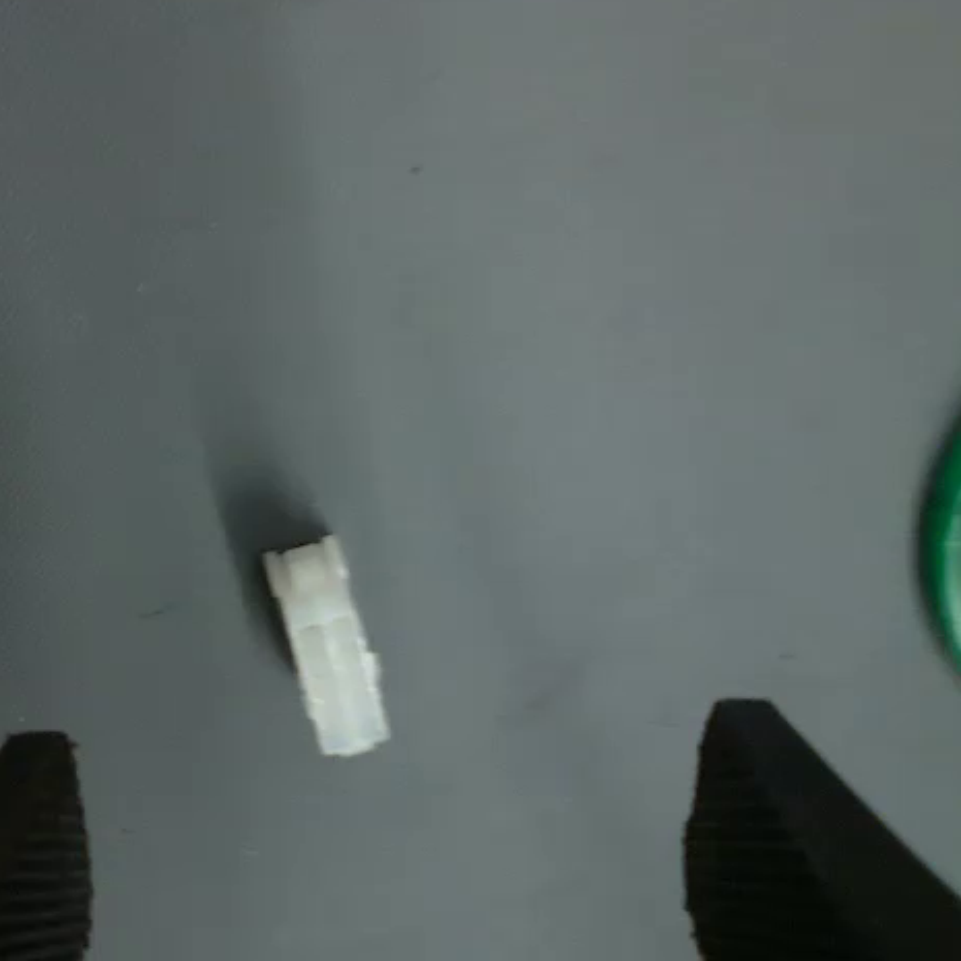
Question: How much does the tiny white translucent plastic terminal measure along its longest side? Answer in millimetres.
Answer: 32

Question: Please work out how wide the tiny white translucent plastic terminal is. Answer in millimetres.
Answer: 11

